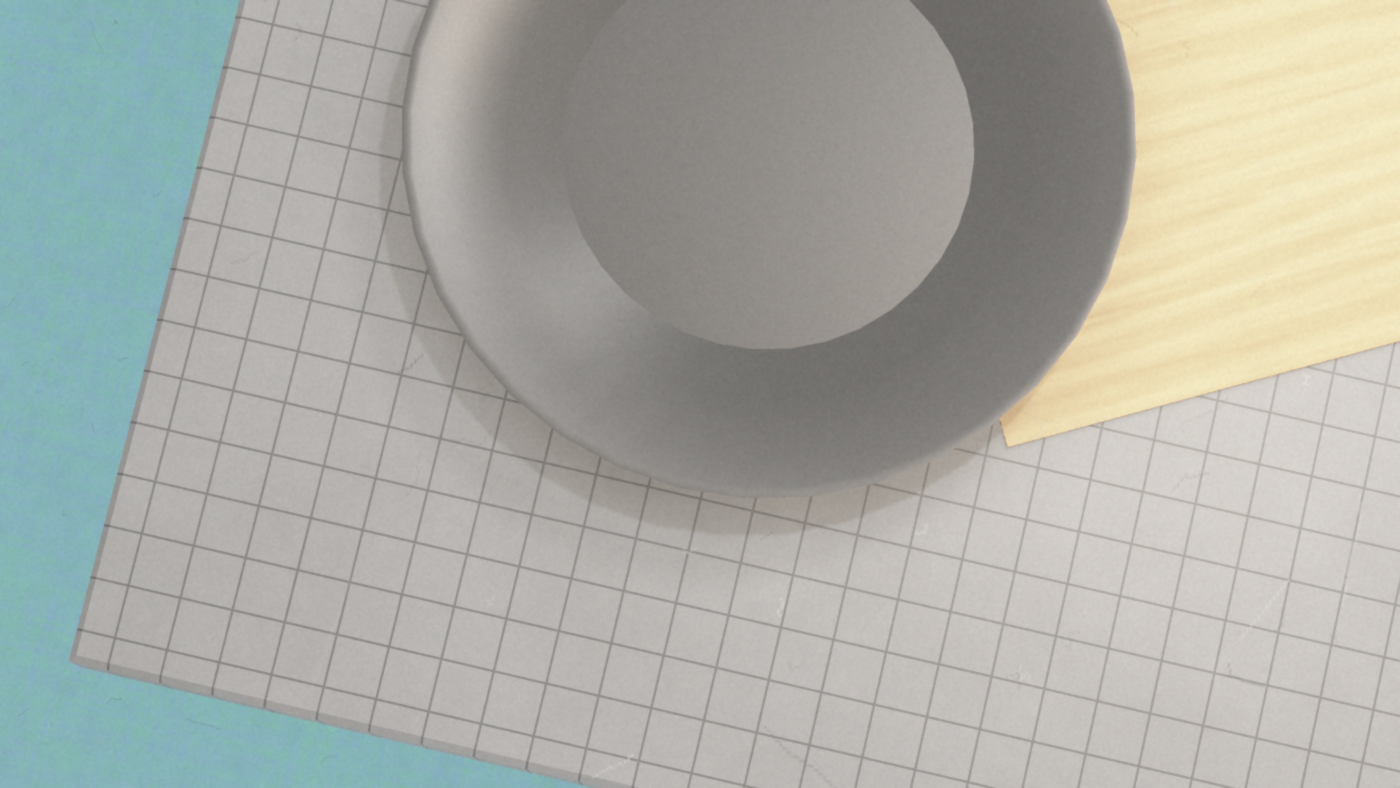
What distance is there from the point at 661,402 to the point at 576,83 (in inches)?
3.64

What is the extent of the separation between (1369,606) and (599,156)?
0.24 meters

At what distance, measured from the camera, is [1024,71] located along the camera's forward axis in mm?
1005

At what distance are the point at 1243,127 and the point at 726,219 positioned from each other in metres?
0.14

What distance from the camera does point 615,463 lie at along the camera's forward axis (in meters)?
0.98

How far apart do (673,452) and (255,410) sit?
0.12 m

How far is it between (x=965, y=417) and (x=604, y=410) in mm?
96

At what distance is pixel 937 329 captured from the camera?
1.00m

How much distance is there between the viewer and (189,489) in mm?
1002

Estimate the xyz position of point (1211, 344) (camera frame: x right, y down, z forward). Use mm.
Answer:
(138, -13, 1004)

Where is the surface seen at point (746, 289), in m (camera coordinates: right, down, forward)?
(0.013, -0.028, 1.003)

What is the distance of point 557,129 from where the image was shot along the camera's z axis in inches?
39.74

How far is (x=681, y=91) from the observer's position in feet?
3.32

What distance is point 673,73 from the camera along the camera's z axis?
3.320 feet

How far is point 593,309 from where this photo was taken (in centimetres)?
99.9

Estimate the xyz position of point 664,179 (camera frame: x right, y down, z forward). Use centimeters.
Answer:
(-1.0, -5.8, 100.8)

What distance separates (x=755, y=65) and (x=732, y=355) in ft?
0.26

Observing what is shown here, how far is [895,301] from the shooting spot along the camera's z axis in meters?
1.00
